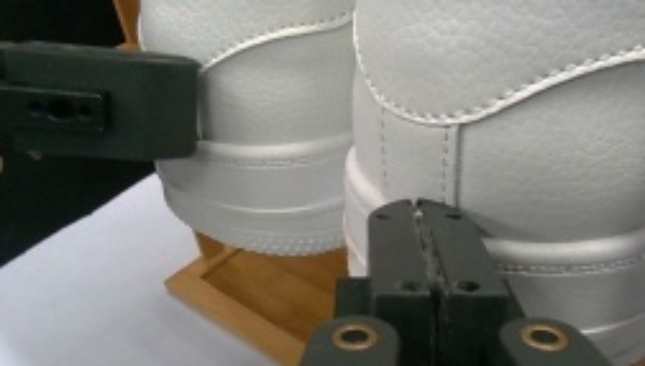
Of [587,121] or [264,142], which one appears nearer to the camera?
[587,121]

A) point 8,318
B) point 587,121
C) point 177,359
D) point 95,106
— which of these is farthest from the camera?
point 8,318

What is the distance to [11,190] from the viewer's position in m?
1.266

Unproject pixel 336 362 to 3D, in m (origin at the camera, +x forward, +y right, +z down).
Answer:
(0.064, 0.002, 0.021)

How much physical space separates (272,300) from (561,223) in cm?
33.4

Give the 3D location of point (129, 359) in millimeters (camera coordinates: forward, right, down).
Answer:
(399, -136, 126)

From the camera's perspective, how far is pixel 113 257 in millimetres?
494

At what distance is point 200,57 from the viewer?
0.486 feet

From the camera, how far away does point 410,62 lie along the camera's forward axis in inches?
4.23

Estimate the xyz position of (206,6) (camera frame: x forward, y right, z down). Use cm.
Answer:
(14.5, -2.9, -4.4)

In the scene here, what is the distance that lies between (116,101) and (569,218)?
10.4 centimetres

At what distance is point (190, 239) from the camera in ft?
1.635

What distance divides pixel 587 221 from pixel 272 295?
34.2 cm

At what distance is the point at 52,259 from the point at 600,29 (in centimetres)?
51.1

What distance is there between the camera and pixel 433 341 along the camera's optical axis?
7.7 centimetres

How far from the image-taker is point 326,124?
0.489 ft

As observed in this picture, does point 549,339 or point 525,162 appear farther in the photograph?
point 525,162

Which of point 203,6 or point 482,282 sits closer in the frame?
point 482,282

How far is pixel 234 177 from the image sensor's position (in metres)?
0.158

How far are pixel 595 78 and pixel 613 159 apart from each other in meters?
0.015

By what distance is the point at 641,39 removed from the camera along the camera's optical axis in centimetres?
8.6

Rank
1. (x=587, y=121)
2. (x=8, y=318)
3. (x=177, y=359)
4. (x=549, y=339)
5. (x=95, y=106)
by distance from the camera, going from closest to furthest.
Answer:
(x=549, y=339) → (x=587, y=121) → (x=95, y=106) → (x=177, y=359) → (x=8, y=318)

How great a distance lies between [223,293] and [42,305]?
0.152 meters
